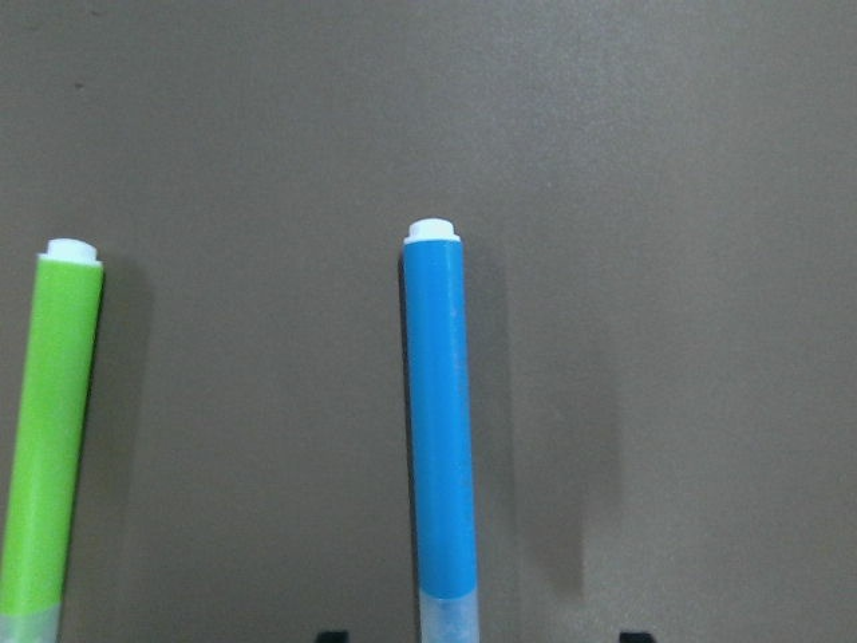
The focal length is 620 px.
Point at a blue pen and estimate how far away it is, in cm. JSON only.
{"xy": [433, 261], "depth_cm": 16.0}
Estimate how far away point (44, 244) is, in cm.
17.4
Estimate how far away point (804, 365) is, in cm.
17.1
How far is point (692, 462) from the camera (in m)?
0.17
